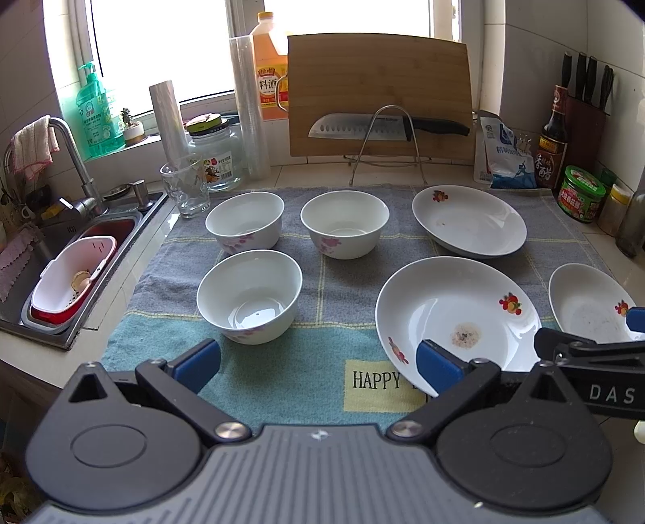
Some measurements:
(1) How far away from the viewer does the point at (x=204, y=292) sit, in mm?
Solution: 298 millimeters
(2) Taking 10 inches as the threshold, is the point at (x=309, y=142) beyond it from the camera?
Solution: yes
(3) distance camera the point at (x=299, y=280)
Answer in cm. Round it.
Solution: 30 centimeters
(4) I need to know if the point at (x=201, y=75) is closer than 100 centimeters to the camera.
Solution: yes
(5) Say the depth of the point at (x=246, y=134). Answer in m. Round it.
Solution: 0.54 meters
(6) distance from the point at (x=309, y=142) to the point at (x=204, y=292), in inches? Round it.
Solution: 14 inches
